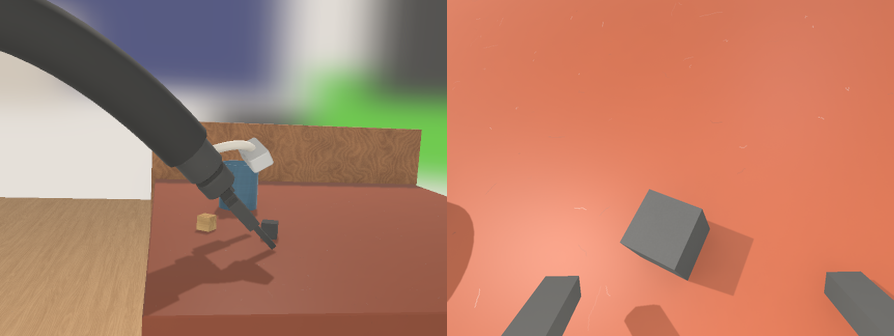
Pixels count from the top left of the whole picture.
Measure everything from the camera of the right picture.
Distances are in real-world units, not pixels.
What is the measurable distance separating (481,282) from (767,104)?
0.642ft

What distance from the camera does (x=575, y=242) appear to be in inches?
5.89

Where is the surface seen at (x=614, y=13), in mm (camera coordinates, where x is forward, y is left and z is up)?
(268, 56, 153)

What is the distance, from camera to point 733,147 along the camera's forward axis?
155 mm

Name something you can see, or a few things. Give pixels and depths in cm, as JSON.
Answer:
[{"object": "cube", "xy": [667, 233], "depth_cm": 11.1}]

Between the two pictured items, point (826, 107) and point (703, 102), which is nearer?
point (826, 107)

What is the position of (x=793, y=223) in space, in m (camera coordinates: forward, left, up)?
(0.126, -0.058, -0.026)

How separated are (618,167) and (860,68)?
0.16 metres

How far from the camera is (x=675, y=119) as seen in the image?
177 millimetres

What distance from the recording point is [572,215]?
0.16m

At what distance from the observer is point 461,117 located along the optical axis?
0.24m

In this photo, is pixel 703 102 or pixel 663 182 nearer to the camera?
pixel 663 182

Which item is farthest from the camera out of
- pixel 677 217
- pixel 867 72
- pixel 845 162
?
pixel 867 72

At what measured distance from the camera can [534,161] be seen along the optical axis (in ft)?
0.62

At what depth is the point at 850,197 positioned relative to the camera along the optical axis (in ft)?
0.41

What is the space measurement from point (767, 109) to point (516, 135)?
0.604ft

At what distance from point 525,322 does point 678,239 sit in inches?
2.25

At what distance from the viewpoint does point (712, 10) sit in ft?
0.75
